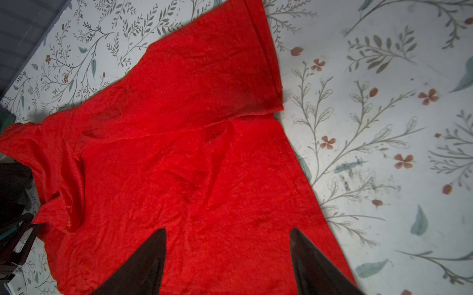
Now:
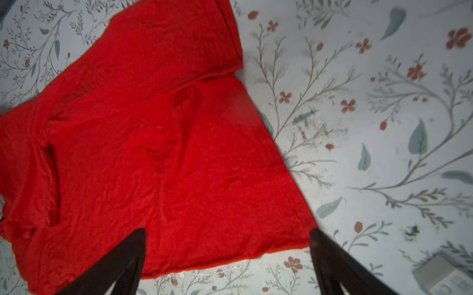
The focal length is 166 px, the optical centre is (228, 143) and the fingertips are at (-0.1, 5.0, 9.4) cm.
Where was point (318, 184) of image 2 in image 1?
[360, 241]
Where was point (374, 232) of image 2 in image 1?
out of view
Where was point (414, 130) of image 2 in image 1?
out of view
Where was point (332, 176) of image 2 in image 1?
[378, 235]
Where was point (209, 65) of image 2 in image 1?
[246, 102]
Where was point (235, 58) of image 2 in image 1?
[275, 98]
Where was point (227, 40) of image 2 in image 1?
[267, 78]
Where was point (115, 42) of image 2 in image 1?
[150, 70]
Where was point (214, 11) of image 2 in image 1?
[255, 46]
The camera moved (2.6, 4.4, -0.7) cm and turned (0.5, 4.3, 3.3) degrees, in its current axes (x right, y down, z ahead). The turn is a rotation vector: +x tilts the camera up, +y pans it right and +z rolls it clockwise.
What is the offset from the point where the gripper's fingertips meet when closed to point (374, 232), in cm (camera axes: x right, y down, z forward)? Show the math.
In image 1: out of view, so can't triangulate
Depth by eye ≈ 17.0 cm
Right of the camera ≈ 15.1 cm
Down from the camera ≈ 8.5 cm
From the fingertips = (right, down, depth) - fingertips = (15.1, 8.5, 17.0) - (-0.1, 5.0, 9.4) = (15.2, 3.5, 7.6) cm
Between the fingers? no
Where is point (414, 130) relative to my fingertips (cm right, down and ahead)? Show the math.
In image 1: out of view, so can't triangulate
Depth by eye ≈ 15.5 cm
Right of the camera = (x - centre x) * depth / focal length = (414 - 228) * 15.5 / 166 = 17.4 cm
Down from the camera = (y - centre y) * depth / focal length = (130 - 143) * 15.5 / 166 = -1.2 cm
From the fingertips = (right, down, depth) - fingertips = (17.4, -1.2, 15.5) - (-0.1, 5.0, 9.4) = (17.5, -6.2, 6.1) cm
Between the fingers? no
